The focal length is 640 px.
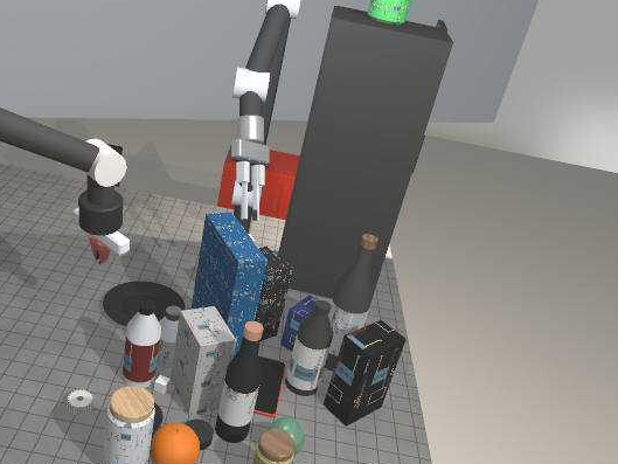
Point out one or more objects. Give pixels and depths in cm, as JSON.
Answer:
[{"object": "bottle", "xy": [241, 387], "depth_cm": 105.4}, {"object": "gear", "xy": [80, 402], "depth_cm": 108.5}, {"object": "box", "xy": [363, 372], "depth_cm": 115.1}]

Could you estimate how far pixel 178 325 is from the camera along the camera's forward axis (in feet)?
3.789

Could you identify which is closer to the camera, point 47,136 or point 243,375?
point 47,136

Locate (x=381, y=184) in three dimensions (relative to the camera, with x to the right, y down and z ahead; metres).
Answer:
(0.158, -0.106, 1.435)

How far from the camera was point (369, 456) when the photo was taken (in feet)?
3.816

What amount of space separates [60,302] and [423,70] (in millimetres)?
896

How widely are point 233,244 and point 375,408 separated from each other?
427 millimetres

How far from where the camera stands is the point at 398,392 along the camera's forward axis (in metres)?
1.335

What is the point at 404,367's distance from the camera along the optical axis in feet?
4.627

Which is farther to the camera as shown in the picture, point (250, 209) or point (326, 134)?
point (250, 209)

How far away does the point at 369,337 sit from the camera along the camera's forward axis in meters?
1.180

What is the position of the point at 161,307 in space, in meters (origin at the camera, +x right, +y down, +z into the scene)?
(-0.323, 0.167, 1.391)

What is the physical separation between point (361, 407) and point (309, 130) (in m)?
0.581

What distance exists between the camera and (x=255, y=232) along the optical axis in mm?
1792

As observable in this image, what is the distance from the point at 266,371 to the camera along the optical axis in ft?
4.215

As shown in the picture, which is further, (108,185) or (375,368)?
(375,368)

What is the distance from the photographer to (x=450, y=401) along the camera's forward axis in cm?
264.8

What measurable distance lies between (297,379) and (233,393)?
0.208 meters
